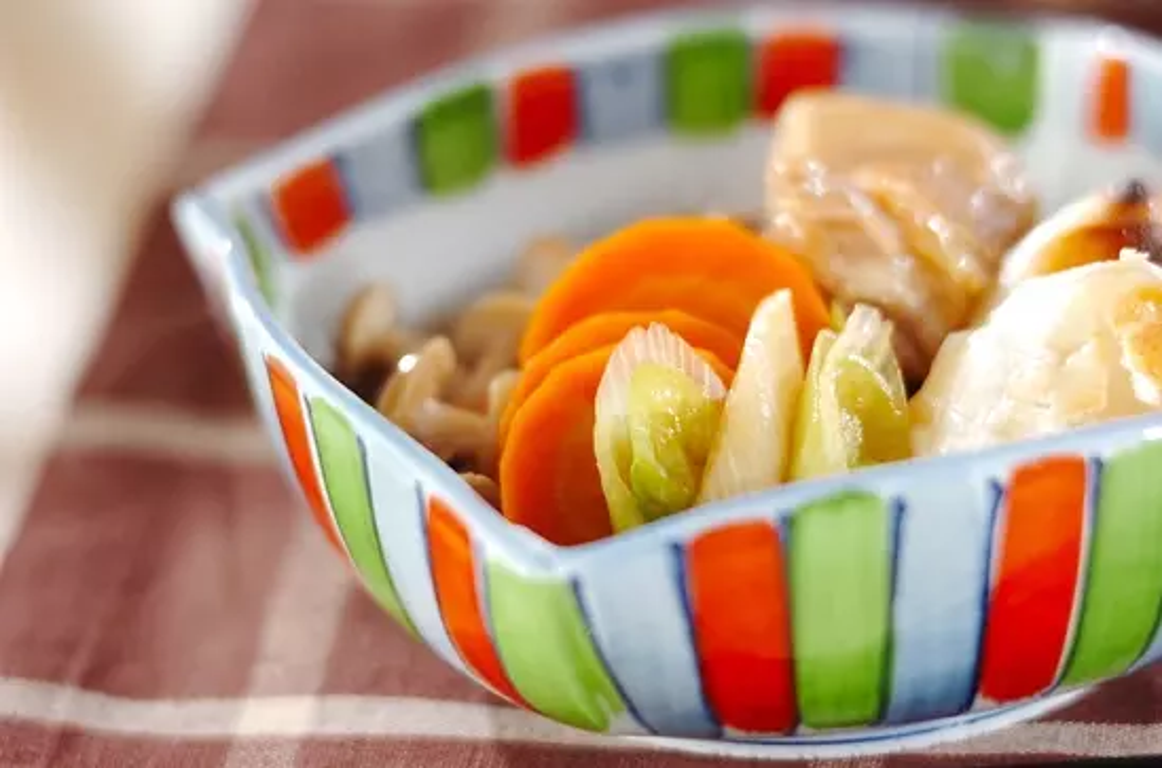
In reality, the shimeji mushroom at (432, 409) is 1.1 cm wide.
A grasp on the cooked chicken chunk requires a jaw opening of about 3.8 cm.
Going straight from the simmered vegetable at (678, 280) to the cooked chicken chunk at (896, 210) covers 3.4 cm.
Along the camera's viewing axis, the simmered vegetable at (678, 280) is 35.0 cm out.
